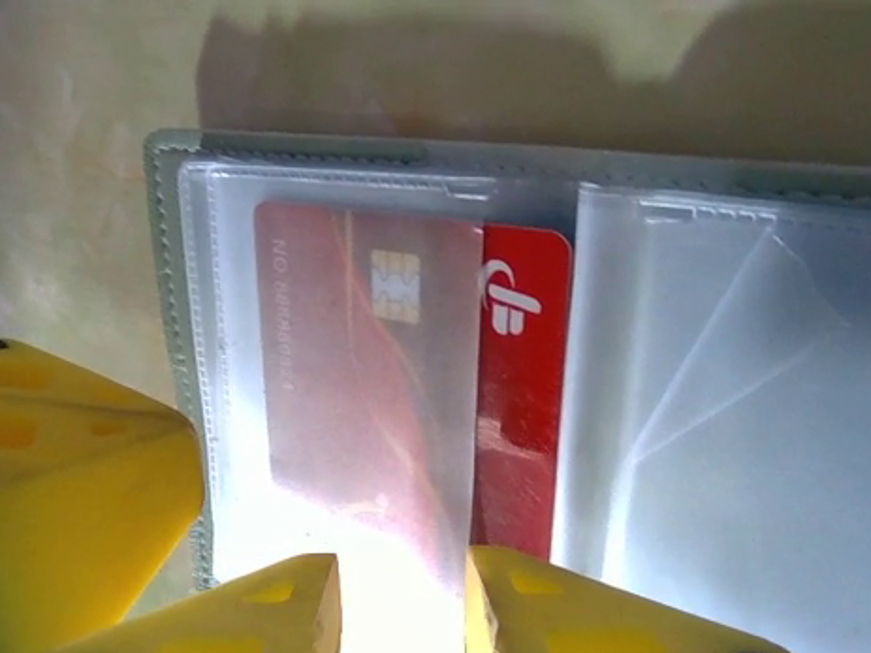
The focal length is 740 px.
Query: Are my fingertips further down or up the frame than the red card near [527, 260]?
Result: down
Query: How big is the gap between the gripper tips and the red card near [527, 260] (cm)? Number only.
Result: 4.5
